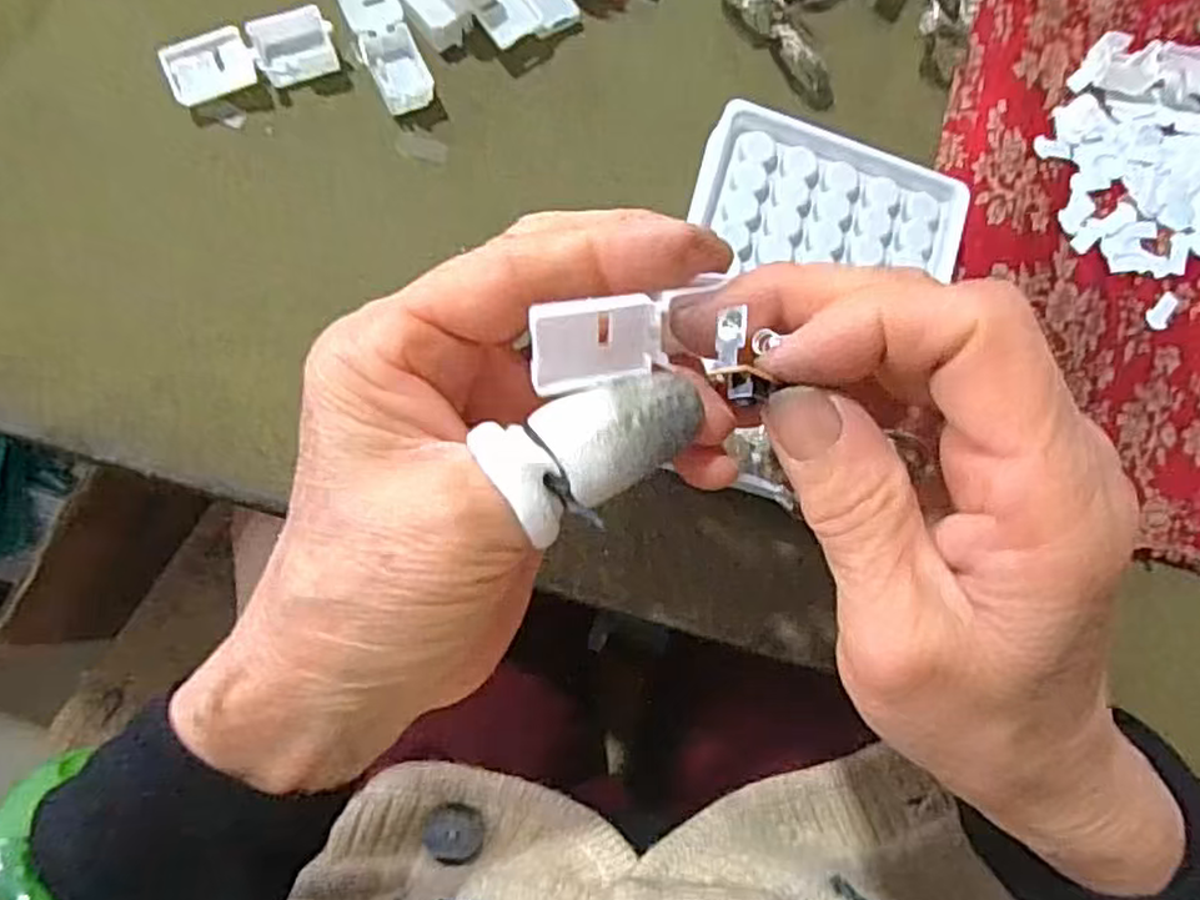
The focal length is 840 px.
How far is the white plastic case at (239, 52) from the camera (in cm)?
29.1
